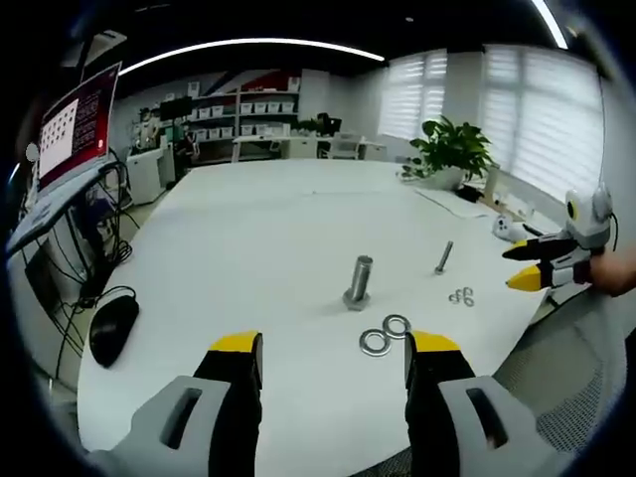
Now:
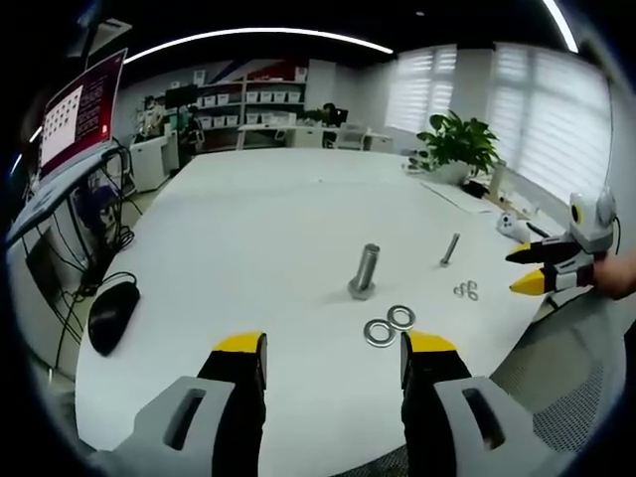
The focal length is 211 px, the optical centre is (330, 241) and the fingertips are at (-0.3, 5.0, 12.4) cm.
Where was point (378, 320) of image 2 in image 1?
[374, 330]
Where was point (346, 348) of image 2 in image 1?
[342, 358]
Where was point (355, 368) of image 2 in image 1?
[351, 377]
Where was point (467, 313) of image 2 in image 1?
[464, 319]
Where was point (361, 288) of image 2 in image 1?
[356, 299]
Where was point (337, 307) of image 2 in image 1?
[333, 319]
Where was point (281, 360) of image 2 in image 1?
[279, 370]
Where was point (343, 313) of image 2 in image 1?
[339, 324]
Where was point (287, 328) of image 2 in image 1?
[285, 337]
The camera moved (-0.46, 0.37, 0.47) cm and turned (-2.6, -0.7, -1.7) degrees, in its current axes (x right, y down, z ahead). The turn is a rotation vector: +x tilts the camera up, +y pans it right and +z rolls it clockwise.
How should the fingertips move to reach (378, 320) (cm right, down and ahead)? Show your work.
In image 1: (374, 330)
Lens distortion: small
Corrected for the turn = (374, 330) rotated by (2.6, 0.7, 1.7) degrees = (373, 320)
Shift in x = 373 - 378 = -5 px, too small to triangulate
Estimated depth ≈ 22.3 cm
Right of the camera ≈ 5.5 cm
Down from the camera ≈ 9.0 cm
From the fingertips = (right, down, depth) - fingertips = (5.5, 9.0, 22.3) - (-0.3, 5.0, 12.4) = (5.8, 4.0, 9.9) cm
Between the fingers? no
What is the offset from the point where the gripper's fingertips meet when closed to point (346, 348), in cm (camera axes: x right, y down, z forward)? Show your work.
In image 1: (342, 358)
Lens distortion: too large to triangulate
Estimated depth ≈ 19.1 cm
Right of the camera ≈ 1.6 cm
Down from the camera ≈ 10.7 cm
From the fingertips = (right, down, depth) - fingertips = (1.6, 10.7, 19.1) - (-0.3, 5.0, 12.4) = (1.9, 5.7, 6.7) cm
Between the fingers? no
